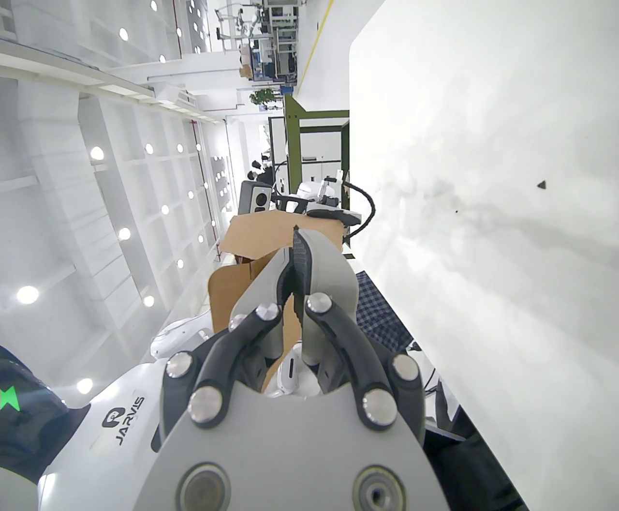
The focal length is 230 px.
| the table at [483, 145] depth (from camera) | 0.238 m. |
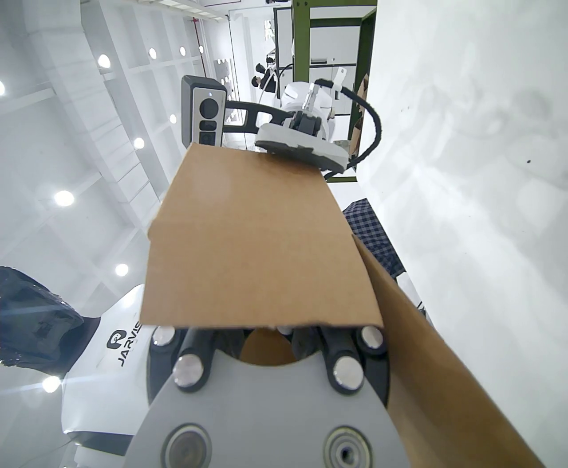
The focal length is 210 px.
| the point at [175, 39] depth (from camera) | 4.879 m. |
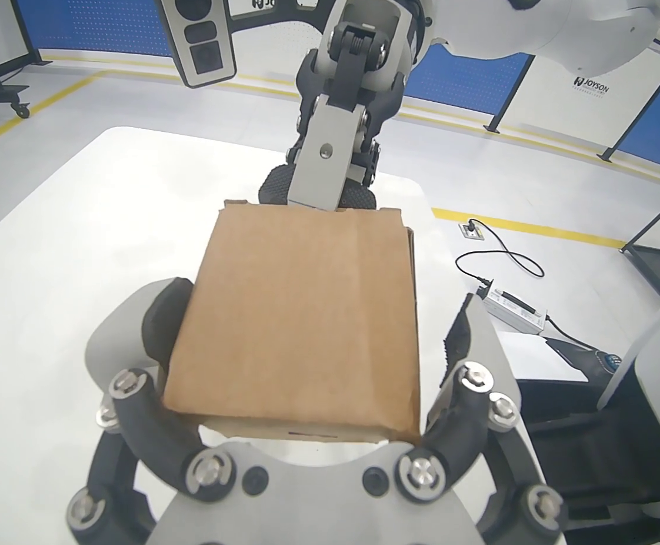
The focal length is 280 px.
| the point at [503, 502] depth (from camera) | 0.068 m. |
